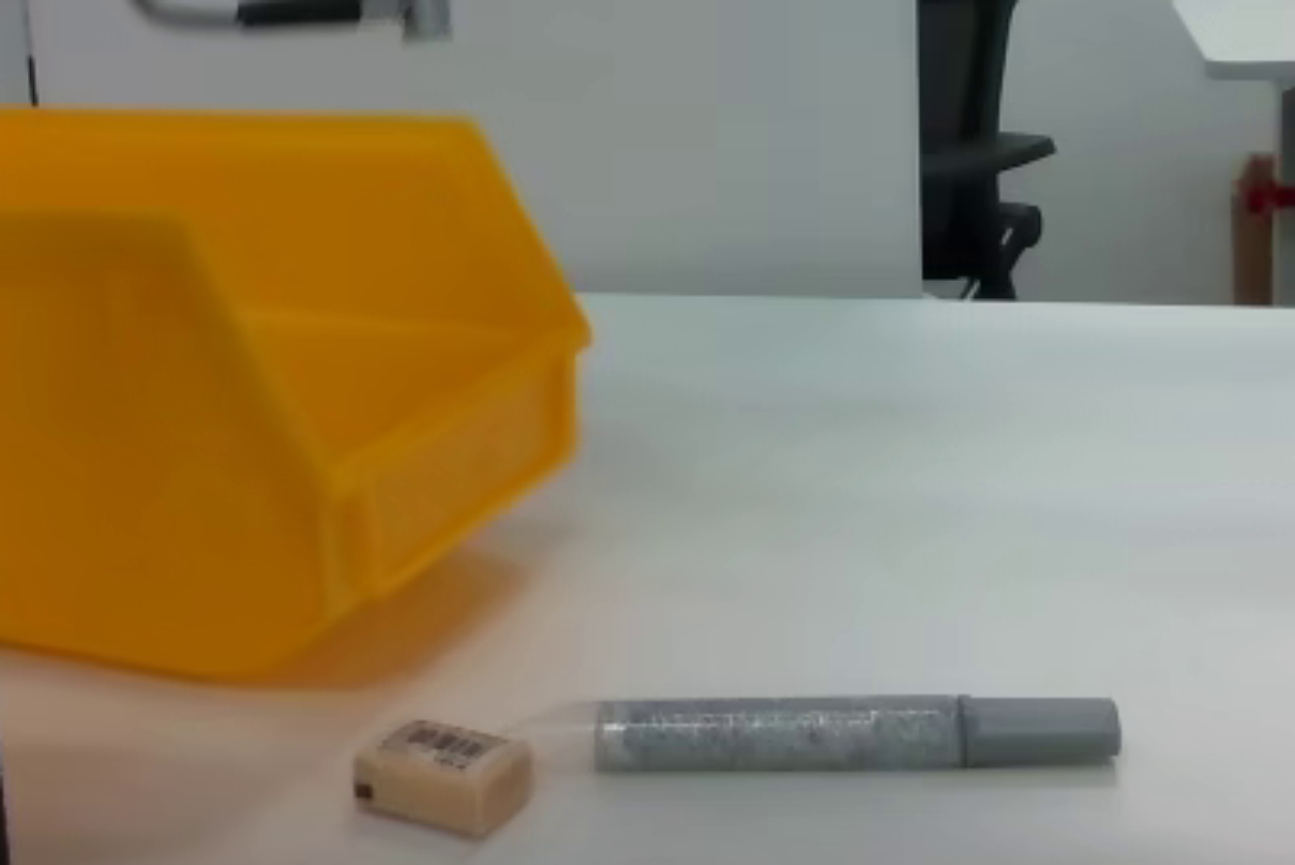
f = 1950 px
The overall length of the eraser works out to 0.038 m.
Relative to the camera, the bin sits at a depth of 0.454 m.
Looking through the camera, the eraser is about 0.404 m away.
